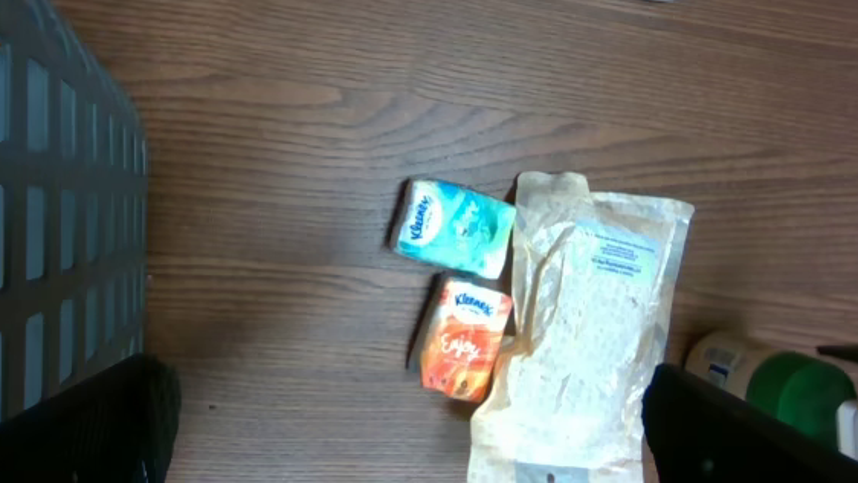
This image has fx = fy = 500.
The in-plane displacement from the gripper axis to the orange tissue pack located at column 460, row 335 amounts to 0.035 metres right and 0.149 metres down.
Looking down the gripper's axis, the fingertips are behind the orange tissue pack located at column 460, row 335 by 0.190 metres.
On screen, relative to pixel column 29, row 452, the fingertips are higher.
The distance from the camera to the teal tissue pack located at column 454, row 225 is 0.328 metres.
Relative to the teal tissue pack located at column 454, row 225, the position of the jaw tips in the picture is lower.
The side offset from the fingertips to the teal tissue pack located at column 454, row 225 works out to 0.031 metres right.
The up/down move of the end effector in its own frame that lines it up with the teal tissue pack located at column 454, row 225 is 0.081 metres down.
